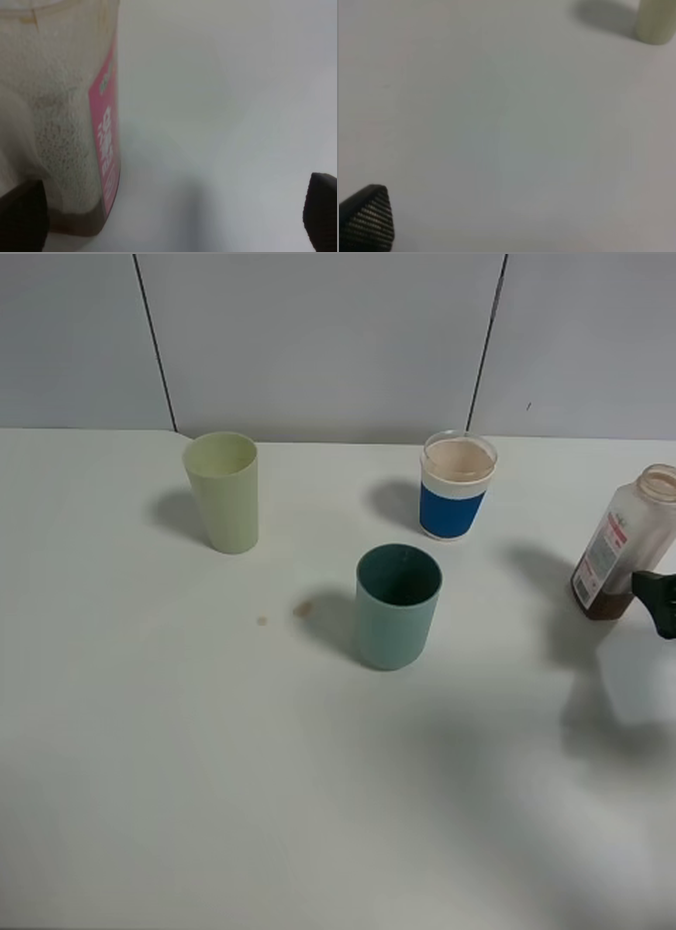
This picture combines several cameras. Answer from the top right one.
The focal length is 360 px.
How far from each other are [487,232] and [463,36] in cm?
23.9

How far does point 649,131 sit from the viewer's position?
0.342 metres

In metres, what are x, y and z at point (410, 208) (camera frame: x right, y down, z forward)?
(-0.076, 0.065, 0.289)

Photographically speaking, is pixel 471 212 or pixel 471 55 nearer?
pixel 471 212

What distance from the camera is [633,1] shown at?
0.475 meters

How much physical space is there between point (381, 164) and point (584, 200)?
0.568 feet

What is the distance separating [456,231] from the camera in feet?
0.910

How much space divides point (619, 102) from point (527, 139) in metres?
0.105

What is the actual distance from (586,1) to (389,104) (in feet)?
0.932

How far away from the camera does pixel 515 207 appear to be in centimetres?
29.1

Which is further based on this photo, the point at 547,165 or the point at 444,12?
the point at 444,12

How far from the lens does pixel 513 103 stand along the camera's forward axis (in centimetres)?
36.1

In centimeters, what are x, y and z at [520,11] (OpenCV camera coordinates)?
(1.6, -14.4, 46.0)

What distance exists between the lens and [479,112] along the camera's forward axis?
0.353 meters

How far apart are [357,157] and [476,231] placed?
12.5cm

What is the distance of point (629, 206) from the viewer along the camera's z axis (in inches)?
11.52

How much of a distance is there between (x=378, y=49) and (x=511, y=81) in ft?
0.509

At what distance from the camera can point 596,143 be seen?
1.090 feet

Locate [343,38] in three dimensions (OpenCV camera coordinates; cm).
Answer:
(-18.5, -9.9, 42.0)

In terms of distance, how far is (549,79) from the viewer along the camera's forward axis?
0.383 meters
